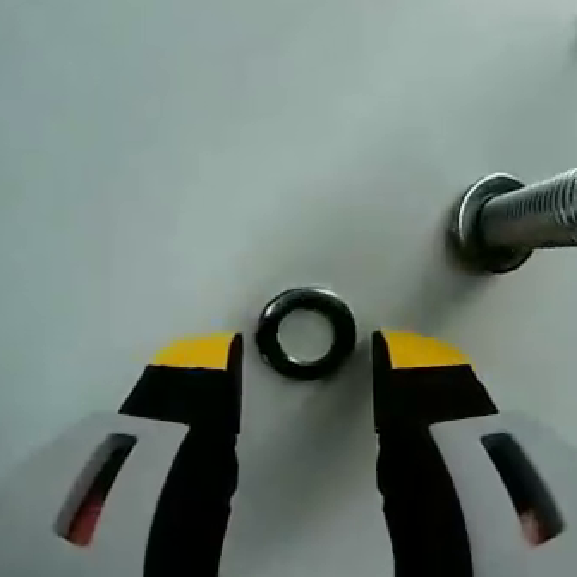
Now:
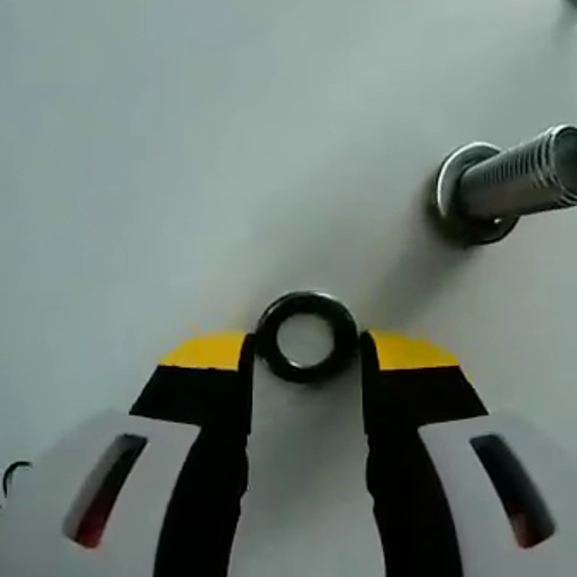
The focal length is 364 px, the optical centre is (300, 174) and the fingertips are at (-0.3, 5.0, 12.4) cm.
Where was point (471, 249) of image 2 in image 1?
[485, 277]
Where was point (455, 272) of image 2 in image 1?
[469, 297]
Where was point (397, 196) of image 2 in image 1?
[414, 220]
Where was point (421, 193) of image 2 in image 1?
[441, 221]
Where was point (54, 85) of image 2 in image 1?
[65, 97]
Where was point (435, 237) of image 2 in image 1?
[452, 263]
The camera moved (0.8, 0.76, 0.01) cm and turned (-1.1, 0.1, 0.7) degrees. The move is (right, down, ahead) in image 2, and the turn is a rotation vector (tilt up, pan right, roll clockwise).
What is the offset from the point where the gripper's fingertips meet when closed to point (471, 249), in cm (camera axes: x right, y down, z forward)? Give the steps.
Match in image 1: (485, 277)
Lens distortion: too large to triangulate
Depth by eye ~ 13.1 cm
Right of the camera ~ 6.8 cm
Down from the camera ~ 3.0 cm
Offset = (right, down, depth) - fingertips = (6.8, 3.0, 13.1) - (-0.3, 5.0, 12.4) = (7.1, -2.0, 0.7) cm
Between the fingers? no
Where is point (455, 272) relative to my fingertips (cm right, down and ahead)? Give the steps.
Match in image 1: (469, 297)
Lens distortion: too large to triangulate
Depth by eye ~ 13.0 cm
Right of the camera ~ 6.1 cm
Down from the camera ~ 3.8 cm
Offset = (right, down, depth) - fingertips = (6.1, 3.8, 13.0) - (-0.3, 5.0, 12.4) = (6.4, -1.2, 0.6) cm
Between the fingers? no
